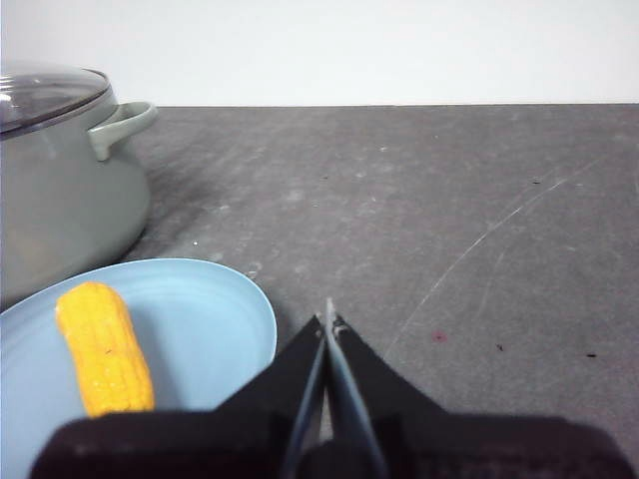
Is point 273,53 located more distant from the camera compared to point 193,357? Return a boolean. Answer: True
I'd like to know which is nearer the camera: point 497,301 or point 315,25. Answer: Point 497,301
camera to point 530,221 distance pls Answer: About 0.411 meters
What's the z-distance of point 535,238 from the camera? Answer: About 0.387 meters
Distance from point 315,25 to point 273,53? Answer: About 0.083 meters
